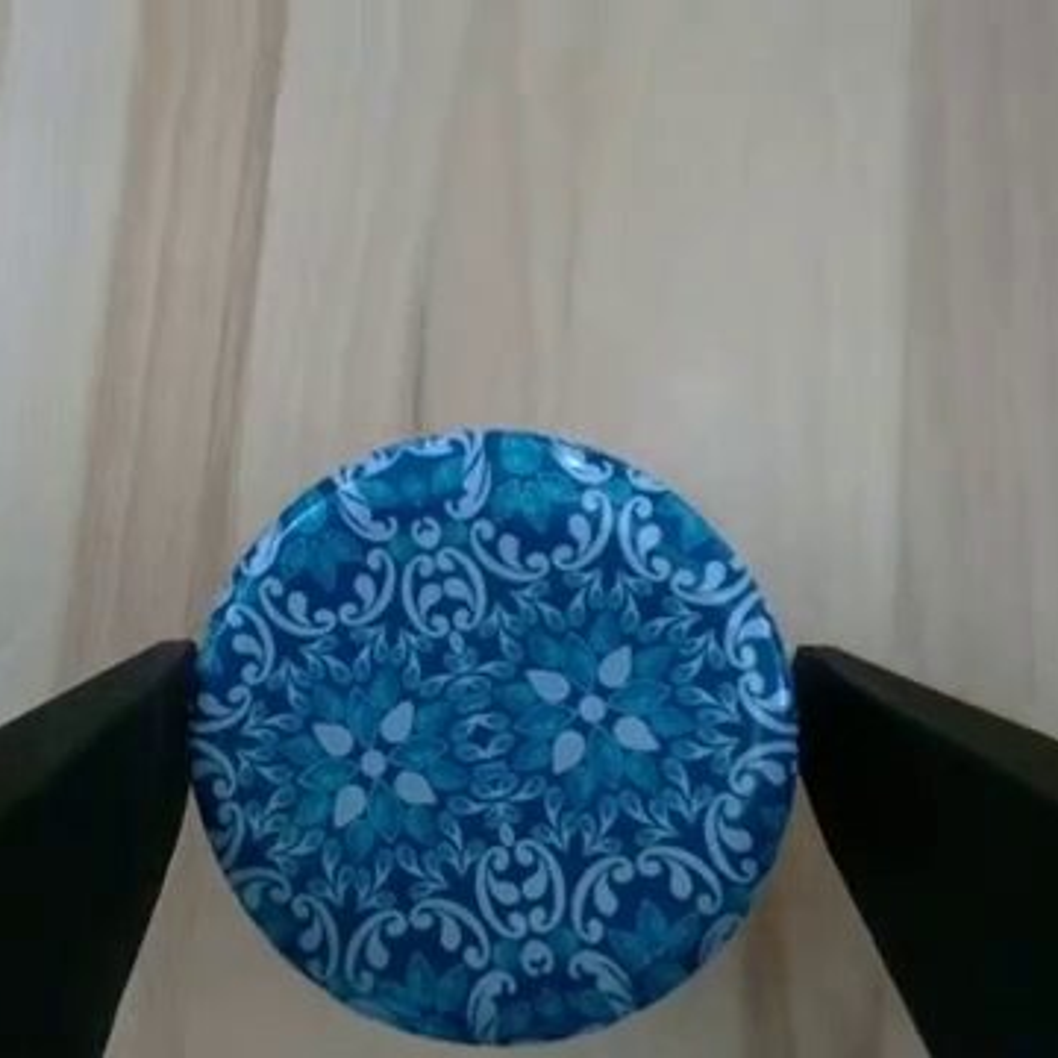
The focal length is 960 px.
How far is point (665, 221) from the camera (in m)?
0.13
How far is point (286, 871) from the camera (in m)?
0.09
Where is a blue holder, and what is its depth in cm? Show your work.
Location: (495, 739)
Endpoints: (192, 737), (797, 737)
Size in pixels = 797 - 192 = 605 px
True size: about 5.8 cm
Depth = focal length * true size / size in pixels = 960 * 5.8 / 605 = 9.2 cm
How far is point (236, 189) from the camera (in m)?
0.14
